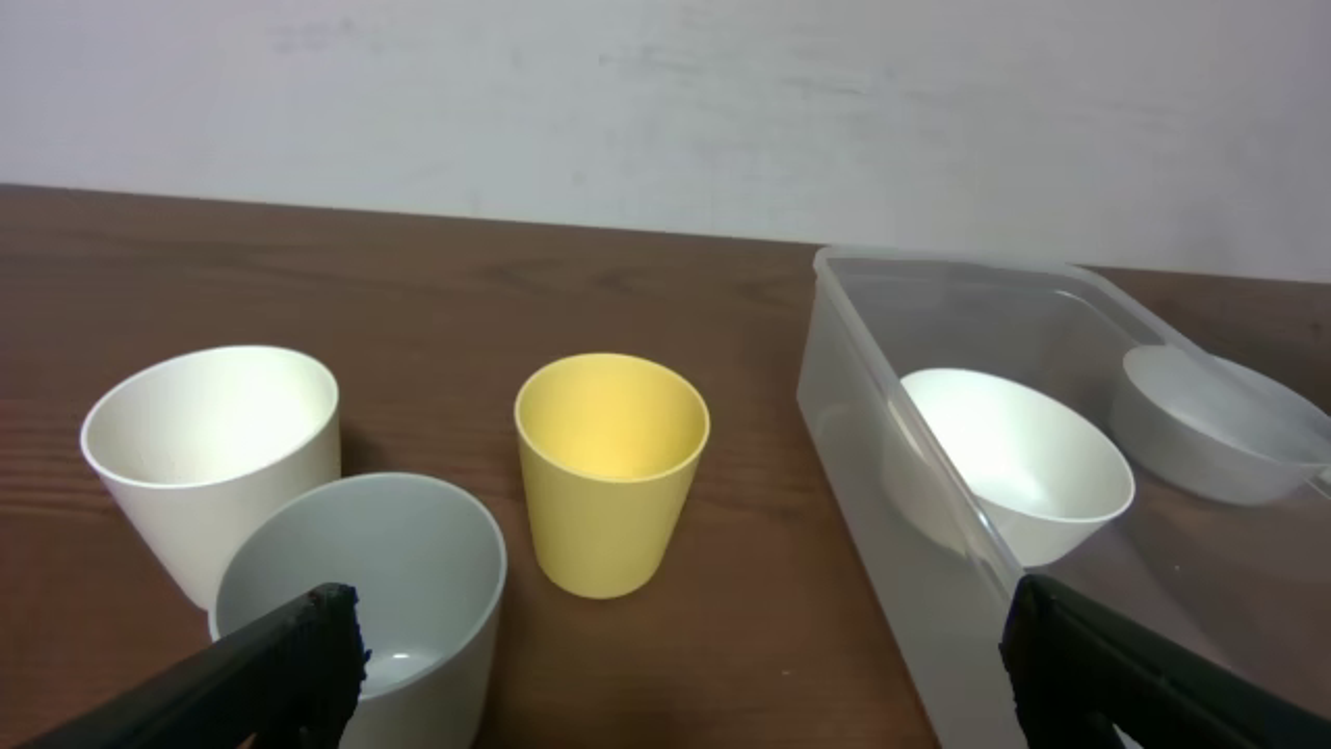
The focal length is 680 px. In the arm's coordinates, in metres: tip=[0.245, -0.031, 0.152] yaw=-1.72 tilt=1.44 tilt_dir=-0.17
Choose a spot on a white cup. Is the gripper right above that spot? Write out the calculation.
White cup: pixel (211, 433)
Going straight down, the gripper lands: below the image
Offset right in the image ≈ -0.166 m
Offset up in the image ≈ 0.148 m
Image right, in the arm's axes = (cos(yaw), sin(yaw)) = (cos(-1.72), sin(-1.72)) = (-0.149, -0.989)
Image up, in the arm's axes = (-sin(yaw), cos(yaw)) = (0.989, -0.149)
Move = offset right × image right + offset up × image up = -0.166 × (-0.149, -0.989) + 0.148 × (0.989, -0.149) = (0.171, 0.142) m
New position = tip + move = (0.245, -0.031) + (0.171, 0.142) = (0.416, 0.111) m
Length of the move = √(0.171² + 0.142²) = 0.222 m
Lined up (within 0.02 m)? 0.222 ≥ 0.02, so no
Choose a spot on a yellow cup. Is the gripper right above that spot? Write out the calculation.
Yellow cup: pixel (612, 417)
Going straight down, the gripper lands: below the image
Offset right in the image ≈ -0.009 m
Offset up in the image ≈ 0.181 m
Image right, in the arm's axes = (cos(yaw), sin(yaw)) = (cos(-1.72), sin(-1.72)) = (-0.149, -0.989)
Image up, in the arm's axes = (-sin(yaw), cos(yaw)) = (0.989, -0.149)
Move = offset right × image right + offset up × image up = -0.009 × (-0.149, -0.989) + 0.181 × (0.989, -0.149) = (0.180, -0.018) m
New position = tip + move = (0.245, -0.031) + (0.180, -0.018) = (0.425, -0.049) m
Length of the move = √(0.180² + (-0.018)²) = 0.181 m
Lined up (within 0.02 m)? 0.181 ≥ 0.02, so no
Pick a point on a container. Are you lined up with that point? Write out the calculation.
Container: pixel (1213, 569)
Going straight down, the gripper lands: below the image
Offset right in the image ≈ 0.290 m
Offset up in the image ≈ 0.159 m
Image right, in the arm's axes = (cos(yaw), sin(yaw)) = (cos(-1.72), sin(-1.72)) = (-0.149, -0.989)
Image up, in the arm's axes = (-sin(yaw), cos(yaw)) = (0.989, -0.149)
Move = offset right × image right + offset up × image up = 0.290 × (-0.149, -0.989) + 0.159 × (0.989, -0.149) = (0.114, -0.311) m
New position = tip + move = (0.245, -0.031) + (0.114, -0.311) = (0.359, -0.342) m
Length of the move = √(0.114² + (-0.311)²) = 0.331 m
Lined up (within 0.02 m)? 0.331 ≥ 0.02, so no
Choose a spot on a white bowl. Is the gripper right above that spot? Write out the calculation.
White bowl: pixel (1047, 471)
Going straight down, the gripper lands: below the image
Offset right in the image ≈ 0.225 m
Offset up in the image ≈ 0.211 m
Image right, in the arm's axes = (cos(yaw), sin(yaw)) = (cos(-1.72), sin(-1.72)) = (-0.149, -0.989)
Image up, in the arm's axes = (-sin(yaw), cos(yaw)) = (0.989, -0.149)
Move = offset right × image right + offset up × image up = 0.225 × (-0.149, -0.989) + 0.211 × (0.989, -0.149) = (0.175, -0.254) m
New position = tip + move = (0.245, -0.031) + (0.175, -0.254) = (0.420, -0.285) m
Length of the move = √(0.175² + (-0.254)²) = 0.308 m
Lined up (within 0.02 m)? 0.308 ≥ 0.02, so no
